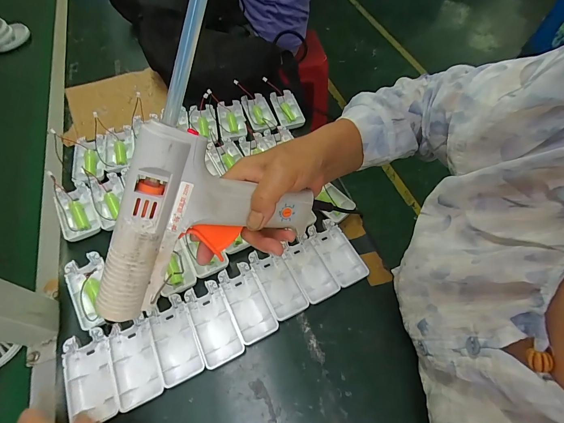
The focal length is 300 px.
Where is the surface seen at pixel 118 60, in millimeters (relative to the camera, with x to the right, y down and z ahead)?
(-327, -303, 608)

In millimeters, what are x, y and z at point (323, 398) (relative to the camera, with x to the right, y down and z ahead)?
(46, 204, 330)

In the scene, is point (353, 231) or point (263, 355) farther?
point (353, 231)

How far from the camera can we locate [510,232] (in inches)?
9.00

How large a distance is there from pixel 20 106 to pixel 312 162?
1.902 feet

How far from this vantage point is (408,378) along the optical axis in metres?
0.337

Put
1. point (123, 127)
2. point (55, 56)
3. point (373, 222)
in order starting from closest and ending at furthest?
point (123, 127), point (55, 56), point (373, 222)

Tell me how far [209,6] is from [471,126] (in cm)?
57.5

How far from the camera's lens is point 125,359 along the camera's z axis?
13.31 inches

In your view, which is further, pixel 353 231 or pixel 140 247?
pixel 353 231

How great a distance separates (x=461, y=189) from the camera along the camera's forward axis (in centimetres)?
26.9

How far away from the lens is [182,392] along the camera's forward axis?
32.6 centimetres

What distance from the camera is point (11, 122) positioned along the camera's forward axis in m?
0.525

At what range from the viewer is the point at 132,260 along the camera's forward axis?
0.791 feet

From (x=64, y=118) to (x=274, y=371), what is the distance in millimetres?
527

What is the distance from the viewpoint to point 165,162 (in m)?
0.222

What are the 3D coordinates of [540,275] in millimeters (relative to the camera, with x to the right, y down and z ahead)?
(170, 42, 199)

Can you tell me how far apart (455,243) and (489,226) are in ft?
0.112

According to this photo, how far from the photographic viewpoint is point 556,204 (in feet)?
0.662

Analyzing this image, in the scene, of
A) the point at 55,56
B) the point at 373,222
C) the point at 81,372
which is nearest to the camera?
the point at 81,372

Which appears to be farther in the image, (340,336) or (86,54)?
(86,54)

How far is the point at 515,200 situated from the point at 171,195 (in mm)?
269

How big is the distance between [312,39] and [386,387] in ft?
3.530
